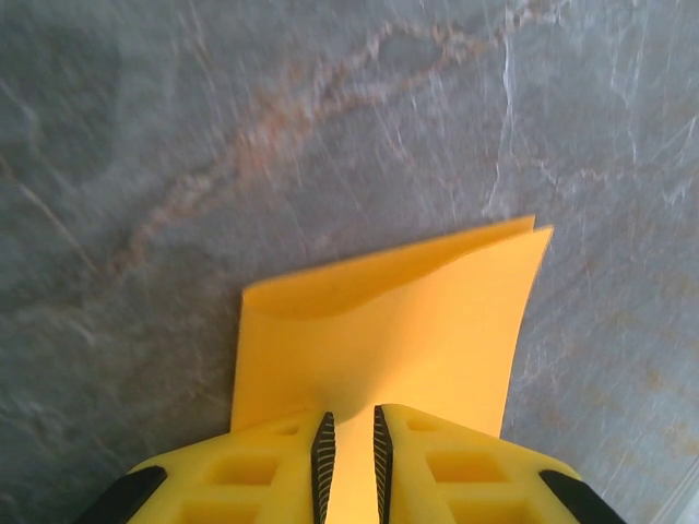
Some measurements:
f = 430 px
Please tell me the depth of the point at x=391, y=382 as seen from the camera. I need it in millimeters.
approximately 103 millimeters
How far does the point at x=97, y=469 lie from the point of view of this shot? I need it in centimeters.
approximately 6.5 centimeters
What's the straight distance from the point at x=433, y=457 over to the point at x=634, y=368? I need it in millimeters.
approximately 214 millimeters
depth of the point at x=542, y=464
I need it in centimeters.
approximately 6.4 centimeters
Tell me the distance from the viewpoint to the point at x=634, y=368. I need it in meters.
approximately 0.228 meters
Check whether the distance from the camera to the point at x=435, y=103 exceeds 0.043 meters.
yes
